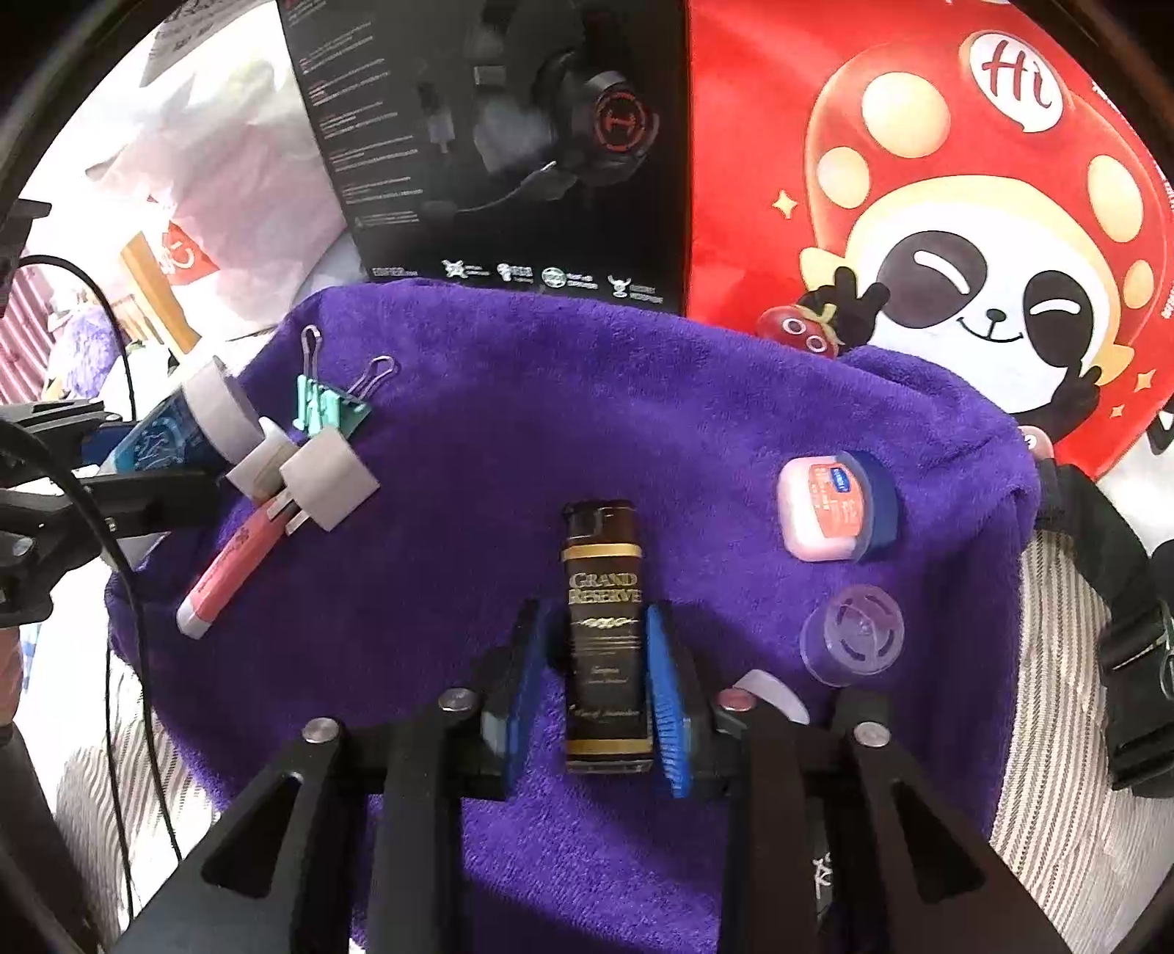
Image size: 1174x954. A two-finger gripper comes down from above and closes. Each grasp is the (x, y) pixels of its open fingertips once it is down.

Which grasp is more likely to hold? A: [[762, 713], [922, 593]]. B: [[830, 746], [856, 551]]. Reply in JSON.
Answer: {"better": "A", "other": "blocked"}

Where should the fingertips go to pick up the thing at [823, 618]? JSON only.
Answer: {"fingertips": [[775, 663], [911, 639]]}

